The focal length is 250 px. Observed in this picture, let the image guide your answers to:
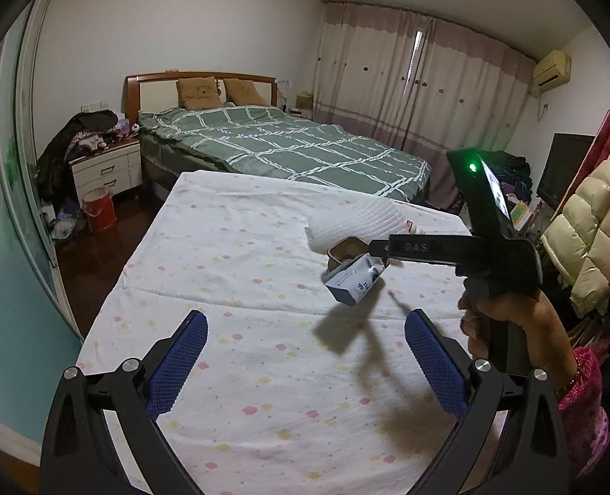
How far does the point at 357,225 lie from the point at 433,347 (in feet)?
0.906

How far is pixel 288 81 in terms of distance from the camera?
106.53 inches

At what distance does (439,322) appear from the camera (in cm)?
26.8

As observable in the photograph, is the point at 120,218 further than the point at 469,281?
Yes

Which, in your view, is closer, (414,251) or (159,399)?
(159,399)

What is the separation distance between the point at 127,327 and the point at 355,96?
11.007 ft

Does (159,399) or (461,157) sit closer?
(159,399)

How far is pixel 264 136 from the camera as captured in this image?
151.5 centimetres

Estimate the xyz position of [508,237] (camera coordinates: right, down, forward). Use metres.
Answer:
(0.140, -0.007, 0.125)

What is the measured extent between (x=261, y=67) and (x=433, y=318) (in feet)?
10.110

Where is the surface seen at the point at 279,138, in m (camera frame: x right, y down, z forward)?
(-0.174, -0.749, 1.554)

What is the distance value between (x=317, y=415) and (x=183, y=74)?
2.493m

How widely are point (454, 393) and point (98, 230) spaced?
6.080 ft

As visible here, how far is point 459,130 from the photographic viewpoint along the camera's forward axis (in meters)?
2.223

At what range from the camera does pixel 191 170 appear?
118.9cm

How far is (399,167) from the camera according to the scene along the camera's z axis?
5.109ft

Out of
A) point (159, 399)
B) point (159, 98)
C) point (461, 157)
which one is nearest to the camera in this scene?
point (159, 399)

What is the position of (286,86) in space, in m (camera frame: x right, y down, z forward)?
(-0.236, -2.142, 2.735)

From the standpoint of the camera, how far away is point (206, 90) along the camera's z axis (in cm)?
178.4

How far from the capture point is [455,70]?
1.888m

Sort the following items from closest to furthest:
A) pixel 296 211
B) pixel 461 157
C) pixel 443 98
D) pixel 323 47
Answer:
pixel 461 157 → pixel 296 211 → pixel 443 98 → pixel 323 47

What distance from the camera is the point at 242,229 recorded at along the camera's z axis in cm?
34.1

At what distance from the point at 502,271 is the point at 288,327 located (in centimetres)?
19.2
